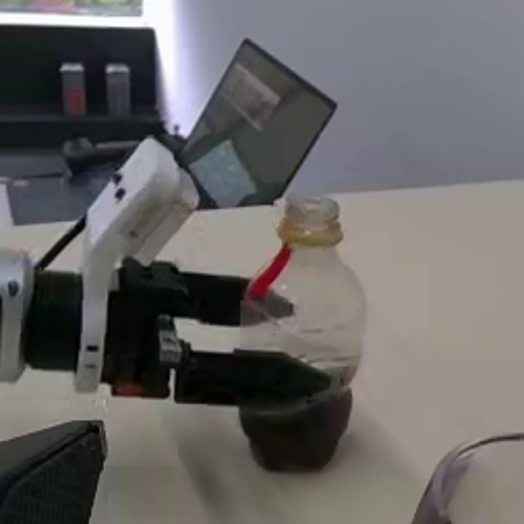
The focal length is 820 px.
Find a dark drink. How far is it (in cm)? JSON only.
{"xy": [290, 438], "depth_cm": 42.6}
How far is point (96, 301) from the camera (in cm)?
35.9
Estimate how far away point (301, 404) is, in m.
0.407
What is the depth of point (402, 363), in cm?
54.5
